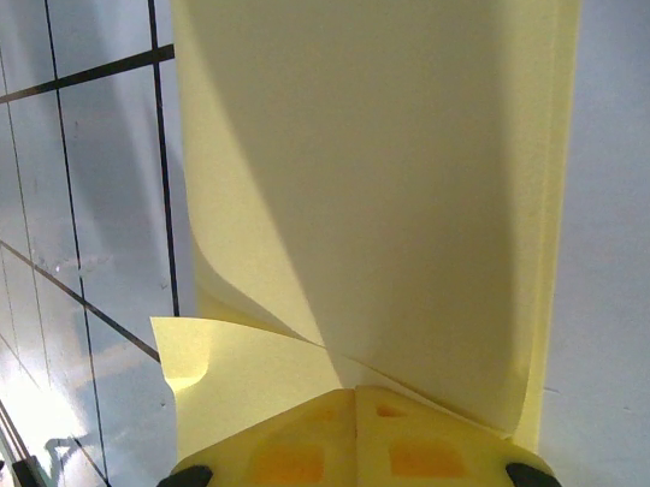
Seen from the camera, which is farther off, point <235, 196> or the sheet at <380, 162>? point <235, 196>
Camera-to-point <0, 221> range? 358 millimeters
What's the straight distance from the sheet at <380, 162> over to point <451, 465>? 49 millimeters
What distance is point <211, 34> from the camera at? 114 millimeters
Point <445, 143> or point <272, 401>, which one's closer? point <445, 143>
